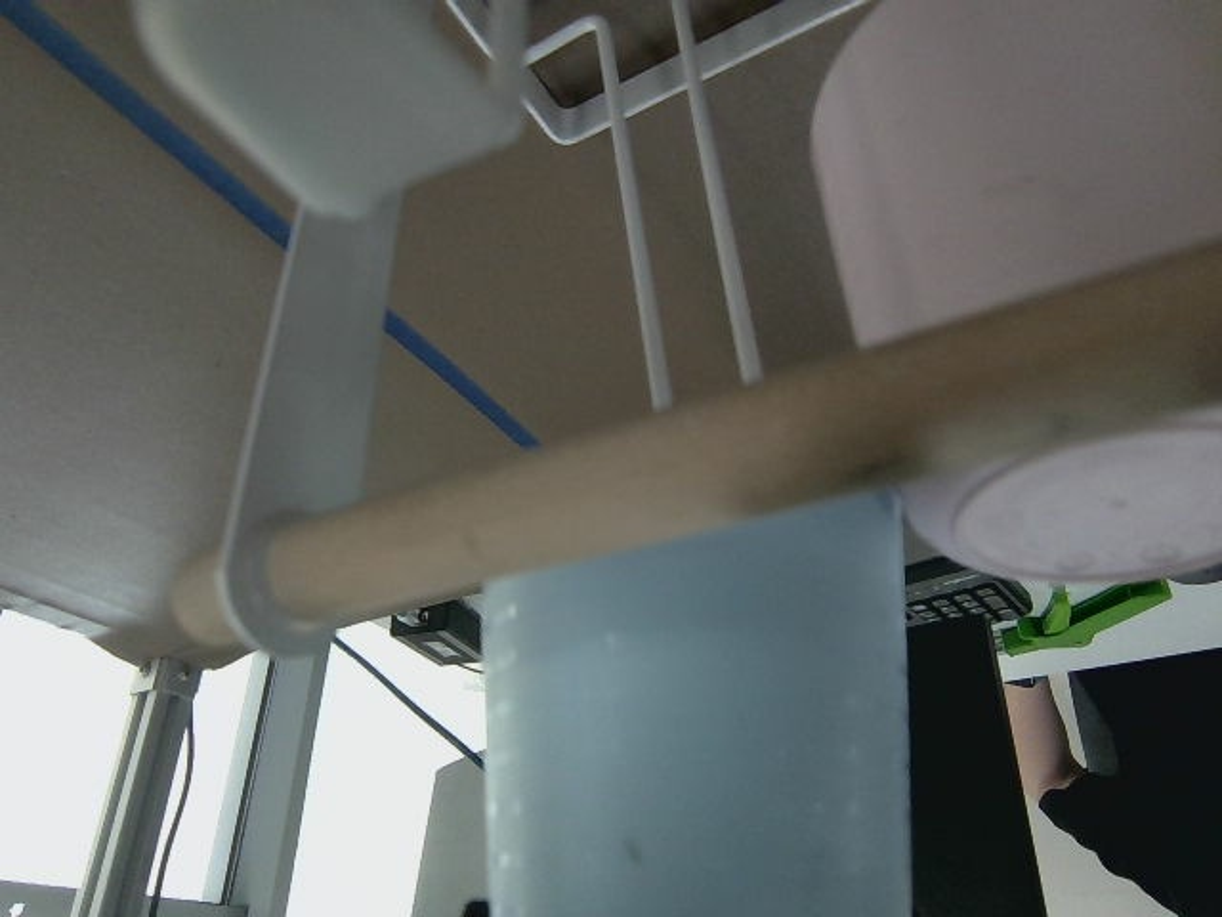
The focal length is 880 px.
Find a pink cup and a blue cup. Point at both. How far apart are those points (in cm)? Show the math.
Pink cup: pixel (1032, 174), depth ≈ 12.1 cm
Blue cup: pixel (686, 705), depth ≈ 9.9 cm
Offset across the image ≈ 8.3 cm
Depth offset = 12.1 - 9.9 = 2.2 cm
Total distance = sqrt(offset across the image^2 + depth offset^2) = sqrt(8.3^2 + 2.2^2) = 8.6 cm
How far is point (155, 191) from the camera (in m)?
0.273
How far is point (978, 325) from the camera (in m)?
0.075
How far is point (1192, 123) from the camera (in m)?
0.113
